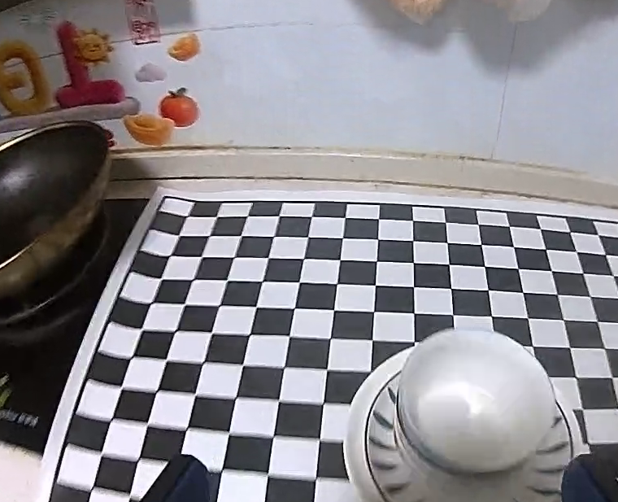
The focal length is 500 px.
Prompt: What's the camera's distance to the point at column 23, row 102 in cm? Tell me briefly.
Response: Maybe 70.6 centimeters.

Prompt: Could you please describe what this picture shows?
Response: The picture shows a kitchen scene in which a white bowl lies upside down on a plate over a black and white checkered surface, with a wok on a stove to the left and colourful stickers on the wall behind.

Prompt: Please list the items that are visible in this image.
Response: A wok, a stove, a checkered board, an upturned white bowl, a patterned plate, wall decorations and dark gripper tips are visible.

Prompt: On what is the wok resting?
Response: The wok is resting on the black stove.

Prompt: How much farther than the point at column 286, row 477 is the point at column 2, row 308 from the camera in cm? Tell me briefly.
Response: Something like 8.2 centimeters.

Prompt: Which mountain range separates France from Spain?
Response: The Pyrenees

Prompt: What's the distance to the checkered tabletop seen at column 298, row 297 from the camera position in cm? Tell me briefly.
Response: About 56.1 centimeters from the camera.

Prompt: How far does the dark wok seen at column 5, row 207 lie from the point of view of this shot in cm? Tell me briefly.
Response: Roughly 62.9 centimeters from the viewpoint.

